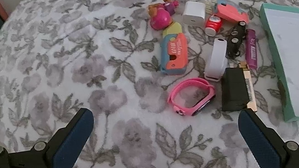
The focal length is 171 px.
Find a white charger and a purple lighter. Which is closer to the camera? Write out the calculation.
White charger: at (194, 12), depth ~ 30.0 cm
Purple lighter: at (251, 48), depth ~ 26.6 cm
Compare the depths: 26.6 < 30.0
Closer to the camera: purple lighter
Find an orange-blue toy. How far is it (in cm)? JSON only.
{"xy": [173, 52], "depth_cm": 26.5}
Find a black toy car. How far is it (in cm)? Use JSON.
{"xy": [236, 40], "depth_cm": 25.2}
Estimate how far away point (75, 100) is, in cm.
25.9
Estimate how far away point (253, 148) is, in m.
0.082
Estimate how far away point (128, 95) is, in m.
0.256
